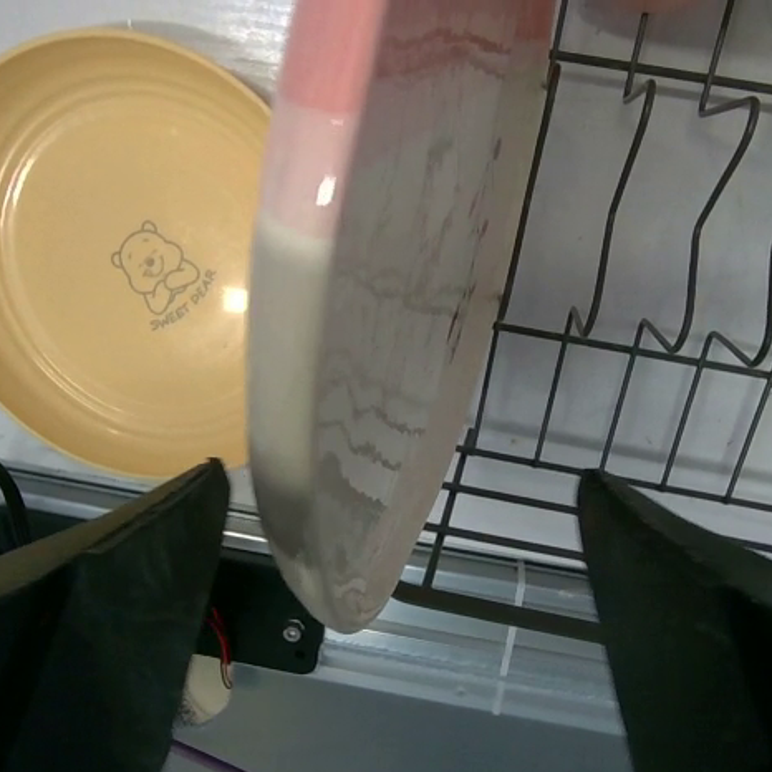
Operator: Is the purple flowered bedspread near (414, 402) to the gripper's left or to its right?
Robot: Purple flowered bedspread not visible.
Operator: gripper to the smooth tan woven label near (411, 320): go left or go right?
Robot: Not in this picture.
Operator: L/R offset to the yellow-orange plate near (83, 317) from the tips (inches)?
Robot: 6.6 in to the left.
